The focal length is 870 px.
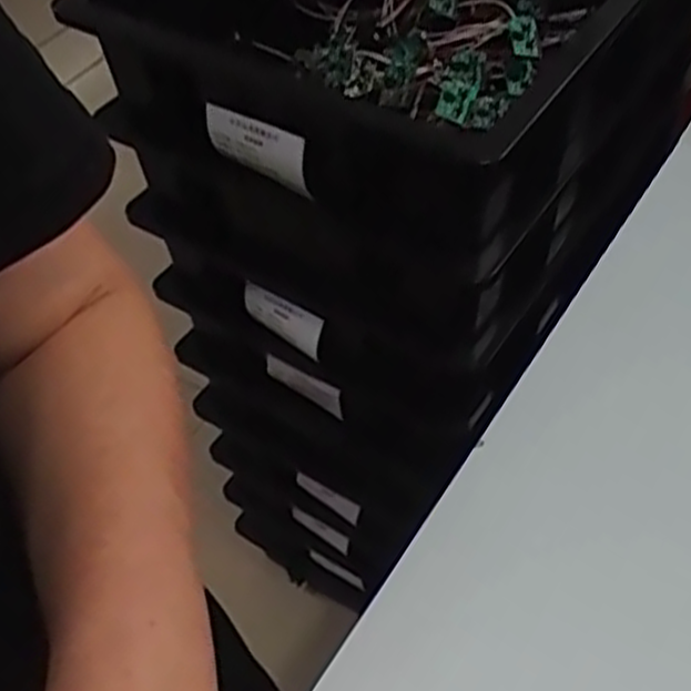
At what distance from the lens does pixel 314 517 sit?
896mm

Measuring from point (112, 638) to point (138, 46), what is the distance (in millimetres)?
422

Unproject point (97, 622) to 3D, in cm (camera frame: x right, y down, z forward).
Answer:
(-6.5, 7.2, 22.9)

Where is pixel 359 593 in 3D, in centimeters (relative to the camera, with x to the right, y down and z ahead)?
(1.7, 28.8, 99.5)

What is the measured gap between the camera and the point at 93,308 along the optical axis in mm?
341

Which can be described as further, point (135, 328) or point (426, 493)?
point (426, 493)

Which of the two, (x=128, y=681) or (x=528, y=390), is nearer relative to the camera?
(x=128, y=681)

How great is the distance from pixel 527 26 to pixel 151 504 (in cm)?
40.8

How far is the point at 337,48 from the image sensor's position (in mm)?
546

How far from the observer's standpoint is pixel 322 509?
870mm

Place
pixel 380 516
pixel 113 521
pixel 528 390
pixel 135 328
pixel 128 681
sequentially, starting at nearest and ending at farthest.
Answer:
1. pixel 128 681
2. pixel 113 521
3. pixel 135 328
4. pixel 528 390
5. pixel 380 516

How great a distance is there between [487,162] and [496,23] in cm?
17.3

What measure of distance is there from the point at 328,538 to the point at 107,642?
69.7 cm

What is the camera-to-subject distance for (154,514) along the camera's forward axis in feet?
0.895

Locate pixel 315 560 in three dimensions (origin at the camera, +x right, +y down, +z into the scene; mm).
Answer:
(-33, 242, 968)

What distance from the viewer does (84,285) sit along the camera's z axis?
13.42 inches

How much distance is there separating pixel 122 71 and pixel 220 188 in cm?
9.5

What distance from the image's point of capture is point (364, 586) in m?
0.951

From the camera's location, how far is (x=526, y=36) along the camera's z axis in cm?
54.2

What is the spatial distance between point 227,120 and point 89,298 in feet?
0.728

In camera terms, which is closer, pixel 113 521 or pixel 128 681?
pixel 128 681

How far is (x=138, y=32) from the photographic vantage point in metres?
0.530

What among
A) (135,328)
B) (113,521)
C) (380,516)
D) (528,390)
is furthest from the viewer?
(380,516)
